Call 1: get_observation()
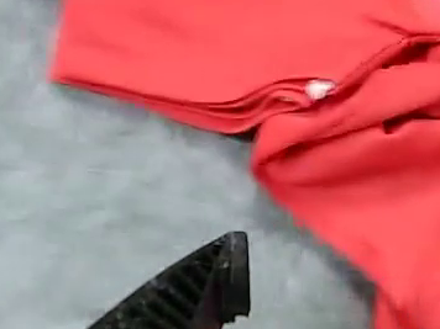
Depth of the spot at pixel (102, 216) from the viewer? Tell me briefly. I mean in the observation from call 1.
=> Looks like 21.3 cm.
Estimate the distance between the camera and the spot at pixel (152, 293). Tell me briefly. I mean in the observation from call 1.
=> 10.8 cm.
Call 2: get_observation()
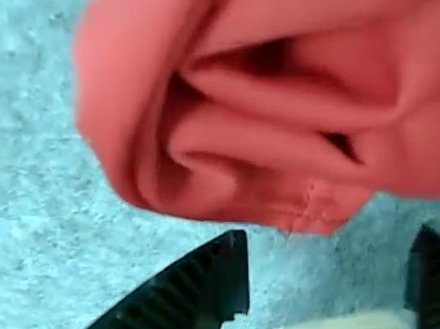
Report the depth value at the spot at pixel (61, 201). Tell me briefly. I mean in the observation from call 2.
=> About 13.9 cm.
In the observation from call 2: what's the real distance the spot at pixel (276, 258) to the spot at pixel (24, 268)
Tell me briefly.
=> Around 6.6 cm, point to point.
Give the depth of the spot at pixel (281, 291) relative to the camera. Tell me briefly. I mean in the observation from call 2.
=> It's roughly 15.6 cm from the lens.
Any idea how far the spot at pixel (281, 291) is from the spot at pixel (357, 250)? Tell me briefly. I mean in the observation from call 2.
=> I get 2.5 cm.
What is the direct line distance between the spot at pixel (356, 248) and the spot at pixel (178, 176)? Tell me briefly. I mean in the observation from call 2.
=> 7.0 cm or so.
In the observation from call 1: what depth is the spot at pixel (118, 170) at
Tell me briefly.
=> 21.9 cm from the camera.
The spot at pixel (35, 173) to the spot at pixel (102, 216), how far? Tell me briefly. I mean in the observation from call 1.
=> Somewhere around 3.3 cm.
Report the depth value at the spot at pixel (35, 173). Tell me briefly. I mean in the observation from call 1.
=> Maybe 22.3 cm.
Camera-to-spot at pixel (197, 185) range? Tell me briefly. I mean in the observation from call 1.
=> 21.2 cm, roughly.
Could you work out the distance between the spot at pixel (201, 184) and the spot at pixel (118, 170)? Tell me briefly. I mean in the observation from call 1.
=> I'd say 3.3 cm.
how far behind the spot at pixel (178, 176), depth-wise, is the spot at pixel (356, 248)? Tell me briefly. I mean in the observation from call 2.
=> That's about 5.1 cm.
